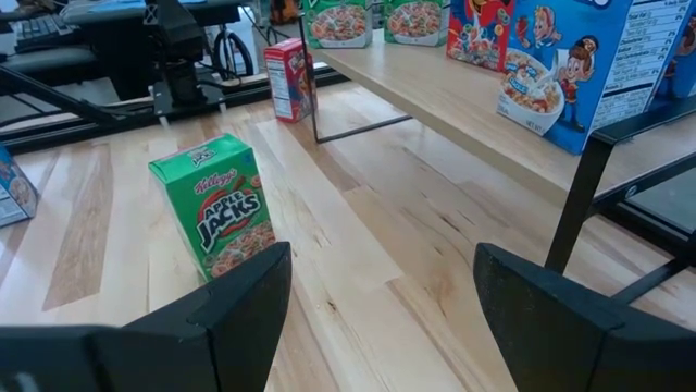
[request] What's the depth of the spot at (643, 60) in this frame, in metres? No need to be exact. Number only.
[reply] 0.17
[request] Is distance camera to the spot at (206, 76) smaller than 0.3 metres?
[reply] No.
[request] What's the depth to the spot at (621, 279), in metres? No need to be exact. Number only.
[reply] 0.31
